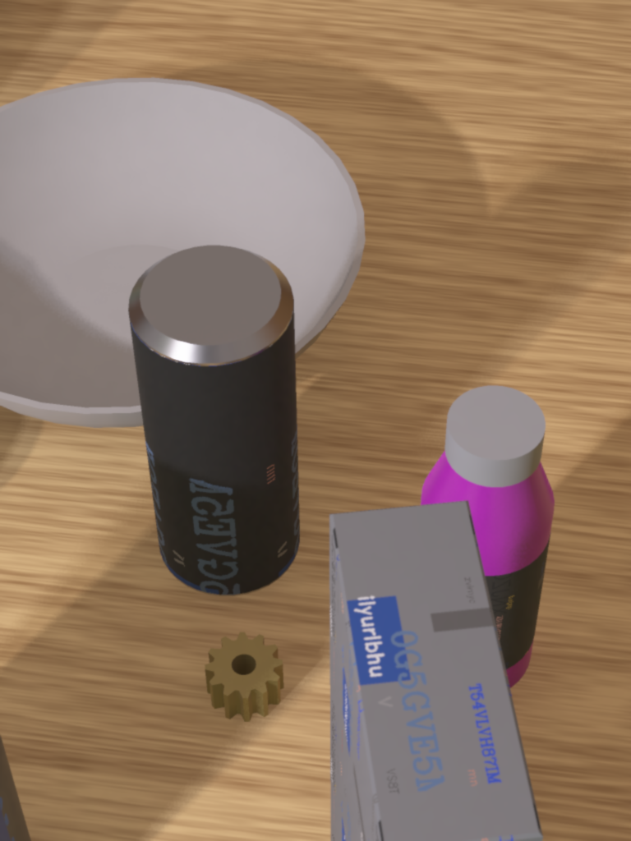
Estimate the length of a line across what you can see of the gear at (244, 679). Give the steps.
Physical size ≈ 3.1 cm
Edge pixels: (240, 633), (249, 721)
Apparent size = √((249 − 240)² + (721 − 633)²) = 88 px
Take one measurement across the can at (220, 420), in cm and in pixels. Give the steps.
Physical size ≈ 5.2 cm
Edge pixels: (143, 423), (296, 418)
Apparent size = √((296 − 143)² + (423 − 418)²) = 153 px
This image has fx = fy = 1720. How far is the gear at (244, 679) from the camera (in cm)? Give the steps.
Distance from the camera = focal length × physical size ÷ apparent size = 1720 × 3.1 ÷ 88 = 60.6 cm
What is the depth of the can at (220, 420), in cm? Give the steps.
Distance from the camera = focal length × physical size ÷ apparent size = 1720 × 5.2 ÷ 153 = 58.5 cm
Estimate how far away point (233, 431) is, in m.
0.56
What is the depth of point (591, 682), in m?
0.61
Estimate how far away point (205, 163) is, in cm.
75.7
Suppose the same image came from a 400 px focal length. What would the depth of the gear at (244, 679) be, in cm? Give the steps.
Distance from the camera = focal length × physical size ÷ apparent size = 400 × 3.1 ÷ 88 = 14.1 cm
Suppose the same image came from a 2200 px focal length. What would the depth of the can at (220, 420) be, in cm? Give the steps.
Distance from the camera = focal length × physical size ÷ apparent size = 2200 × 5.2 ÷ 153 = 74.8 cm
